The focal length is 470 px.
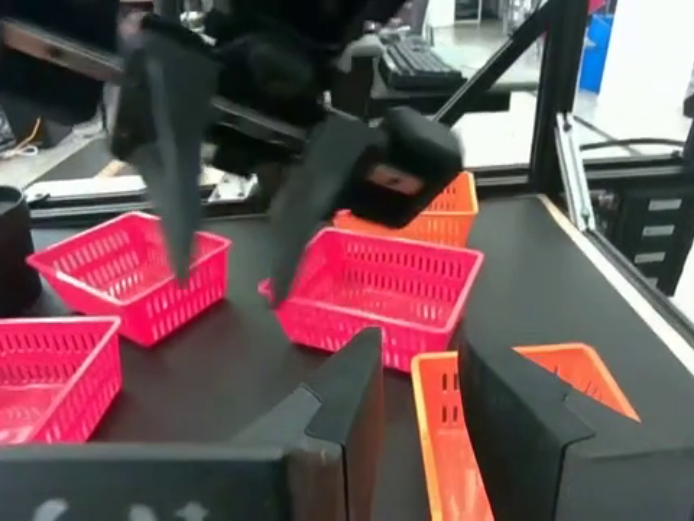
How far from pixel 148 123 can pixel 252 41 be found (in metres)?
0.050

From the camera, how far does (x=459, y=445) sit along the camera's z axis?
29.5cm

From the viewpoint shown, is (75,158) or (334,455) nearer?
(334,455)

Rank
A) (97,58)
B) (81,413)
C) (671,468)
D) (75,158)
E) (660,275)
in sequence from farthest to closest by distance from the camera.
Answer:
(75,158) > (660,275) > (81,413) > (97,58) > (671,468)

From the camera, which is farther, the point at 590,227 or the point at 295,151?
the point at 590,227

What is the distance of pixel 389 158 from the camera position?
206 millimetres

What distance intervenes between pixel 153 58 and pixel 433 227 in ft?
1.160

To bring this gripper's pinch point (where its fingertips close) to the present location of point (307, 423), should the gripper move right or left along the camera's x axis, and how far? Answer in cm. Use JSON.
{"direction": "left", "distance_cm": 2.3}

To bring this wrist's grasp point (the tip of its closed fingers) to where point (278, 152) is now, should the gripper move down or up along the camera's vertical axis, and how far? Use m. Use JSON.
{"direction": "up", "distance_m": 0.067}

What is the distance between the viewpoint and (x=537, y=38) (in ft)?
1.754

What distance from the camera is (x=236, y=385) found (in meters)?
0.364

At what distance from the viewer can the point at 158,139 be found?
0.548 feet

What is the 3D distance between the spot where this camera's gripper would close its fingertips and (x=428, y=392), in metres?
0.198

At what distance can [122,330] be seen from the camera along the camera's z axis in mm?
413

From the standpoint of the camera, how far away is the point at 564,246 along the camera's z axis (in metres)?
0.501

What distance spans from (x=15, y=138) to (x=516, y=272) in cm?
445.2

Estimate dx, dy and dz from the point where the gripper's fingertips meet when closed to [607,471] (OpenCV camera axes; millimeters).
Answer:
(10, 2, -61)

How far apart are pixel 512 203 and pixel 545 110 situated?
0.122 metres

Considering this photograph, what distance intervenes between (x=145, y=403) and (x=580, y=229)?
481mm

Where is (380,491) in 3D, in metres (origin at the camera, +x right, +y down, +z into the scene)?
(0.021, 0.139, 0.278)

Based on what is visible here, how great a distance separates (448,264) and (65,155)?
4213mm

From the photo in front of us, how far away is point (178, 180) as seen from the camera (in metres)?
0.161

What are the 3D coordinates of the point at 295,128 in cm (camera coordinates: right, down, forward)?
(-2.1, -5.6, 20.1)

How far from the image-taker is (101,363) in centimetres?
33.6

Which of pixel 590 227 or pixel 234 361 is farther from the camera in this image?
pixel 590 227

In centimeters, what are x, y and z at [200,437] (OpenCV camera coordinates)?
(-9.9, 12.1, 32.4)

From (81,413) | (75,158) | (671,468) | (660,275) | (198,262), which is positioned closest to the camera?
(671,468)
